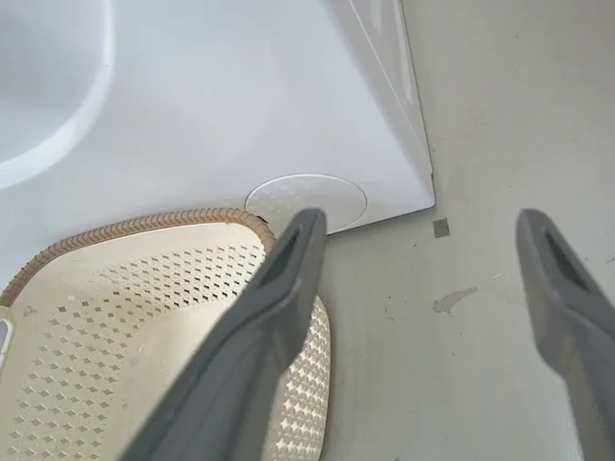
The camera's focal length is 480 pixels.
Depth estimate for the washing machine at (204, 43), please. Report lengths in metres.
0.303 metres
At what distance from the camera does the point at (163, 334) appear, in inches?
23.5 inches
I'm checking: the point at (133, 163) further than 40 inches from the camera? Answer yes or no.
no
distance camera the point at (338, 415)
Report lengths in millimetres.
460 millimetres
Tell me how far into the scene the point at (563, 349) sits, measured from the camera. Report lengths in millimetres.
77 millimetres
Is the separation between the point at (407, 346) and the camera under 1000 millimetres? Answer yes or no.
yes
